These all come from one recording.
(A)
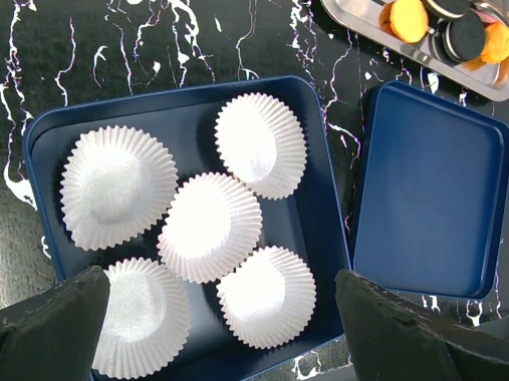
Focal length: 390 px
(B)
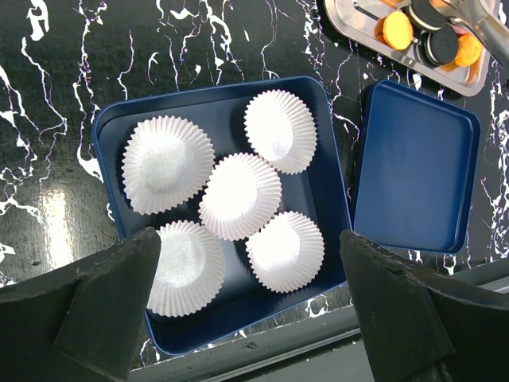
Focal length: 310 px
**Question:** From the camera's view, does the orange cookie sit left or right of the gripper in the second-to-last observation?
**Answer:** right

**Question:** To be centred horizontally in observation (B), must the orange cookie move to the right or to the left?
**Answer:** left

